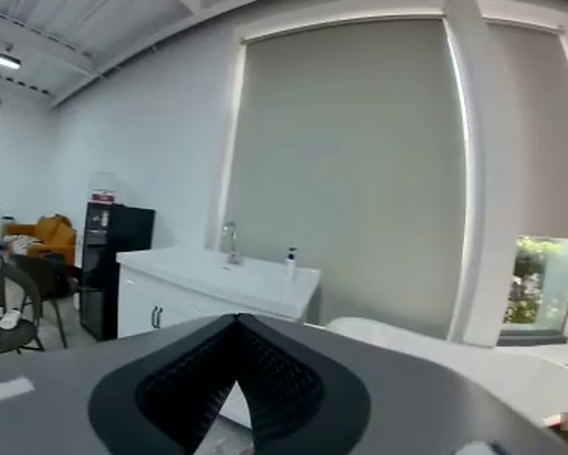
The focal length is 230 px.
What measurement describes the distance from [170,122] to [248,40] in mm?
968

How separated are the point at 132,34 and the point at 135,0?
49.5 centimetres

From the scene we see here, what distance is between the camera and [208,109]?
1.497m

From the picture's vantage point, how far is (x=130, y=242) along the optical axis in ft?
4.757

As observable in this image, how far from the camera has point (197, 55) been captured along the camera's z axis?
1.551 metres

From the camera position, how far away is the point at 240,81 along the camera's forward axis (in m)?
1.589

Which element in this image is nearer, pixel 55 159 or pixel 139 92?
pixel 139 92

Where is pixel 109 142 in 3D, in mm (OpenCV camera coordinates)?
(-1867, -903, 1937)

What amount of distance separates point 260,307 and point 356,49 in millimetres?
1696

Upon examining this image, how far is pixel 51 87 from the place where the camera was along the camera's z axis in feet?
7.353

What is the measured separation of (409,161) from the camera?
1.265 m

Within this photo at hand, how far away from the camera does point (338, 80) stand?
1.375m

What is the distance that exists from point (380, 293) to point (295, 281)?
1.746ft

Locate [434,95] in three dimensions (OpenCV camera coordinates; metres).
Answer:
(0.957, -0.773, 1.201)

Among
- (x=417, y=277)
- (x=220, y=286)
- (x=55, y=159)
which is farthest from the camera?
(x=55, y=159)

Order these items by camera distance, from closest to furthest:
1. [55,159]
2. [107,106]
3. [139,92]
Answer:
[139,92], [107,106], [55,159]

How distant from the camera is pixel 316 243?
142.9 centimetres

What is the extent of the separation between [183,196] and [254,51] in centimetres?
132.0

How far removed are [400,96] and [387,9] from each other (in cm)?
69.4

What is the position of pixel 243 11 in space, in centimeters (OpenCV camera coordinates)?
(-25.6, -176.1, 140.3)

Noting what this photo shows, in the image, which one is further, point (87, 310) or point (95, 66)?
point (95, 66)

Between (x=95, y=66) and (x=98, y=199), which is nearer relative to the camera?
(x=98, y=199)

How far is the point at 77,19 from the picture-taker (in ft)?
3.811
